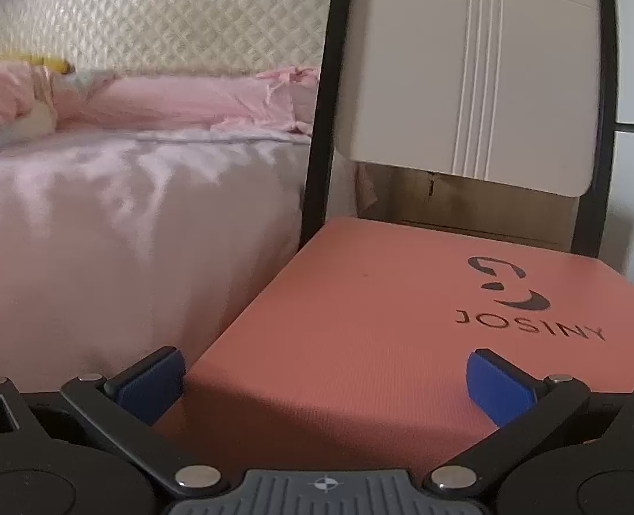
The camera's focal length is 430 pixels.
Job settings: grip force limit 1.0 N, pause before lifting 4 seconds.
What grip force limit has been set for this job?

The grip force limit is set to 1.0 N.

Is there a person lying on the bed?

No, nobody can be seen on the bed.

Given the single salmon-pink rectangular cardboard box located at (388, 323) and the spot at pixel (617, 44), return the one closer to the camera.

the single salmon-pink rectangular cardboard box located at (388, 323)

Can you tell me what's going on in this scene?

A black gripper with two open fingers is positioned in front of a salmon-pink box resting on a chair with a pale backrest and a dark frame. To the left is a bed with pale pink bedding and a quilted, cream-coloured headboard behind it.

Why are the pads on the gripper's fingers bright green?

The pads on the gripper's fingers are actually blue, not green.

